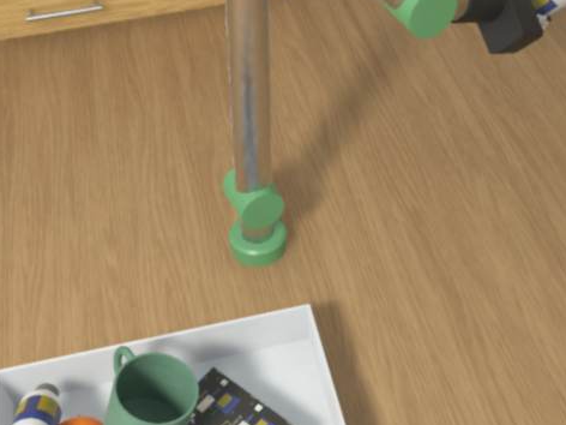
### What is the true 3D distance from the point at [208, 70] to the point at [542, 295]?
About 752 millimeters.

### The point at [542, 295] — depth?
About 1094 millimeters.

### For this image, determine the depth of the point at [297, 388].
About 1014 millimeters.

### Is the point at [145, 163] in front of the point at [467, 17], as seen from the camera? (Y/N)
N.

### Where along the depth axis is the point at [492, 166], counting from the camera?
About 1278 millimeters.

